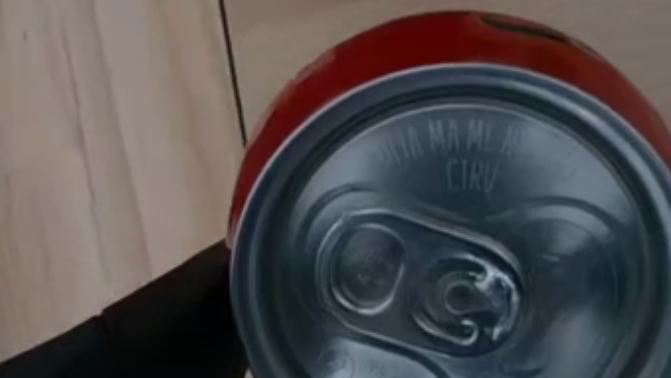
Q: I'd like to know the distance between point column 36, row 220 and the tilted red can @ column 464, row 248.
a: 18 inches b: 10 inches
A: b
Q: What is the distance between the camera and the tilted red can @ column 464, row 248?
a: 7 inches b: 15 inches c: 3 inches d: 31 inches
A: c
Q: What's the depth to point column 36, row 220?
a: 12 inches b: 5 inches c: 7 inches
A: a
